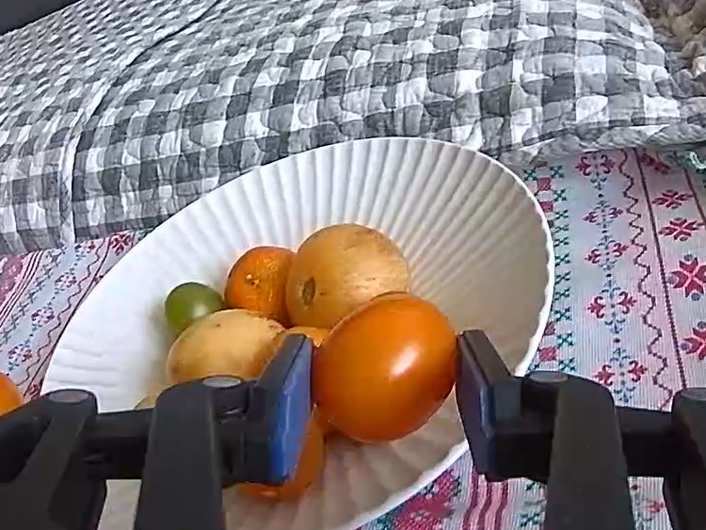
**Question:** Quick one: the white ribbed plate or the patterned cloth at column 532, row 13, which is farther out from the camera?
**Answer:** the patterned cloth

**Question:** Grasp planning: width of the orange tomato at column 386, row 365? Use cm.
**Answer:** 3.1 centimetres

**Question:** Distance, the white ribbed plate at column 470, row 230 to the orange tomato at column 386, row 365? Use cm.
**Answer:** 14.5 centimetres

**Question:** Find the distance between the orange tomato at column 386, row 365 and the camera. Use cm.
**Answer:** 13.1 centimetres

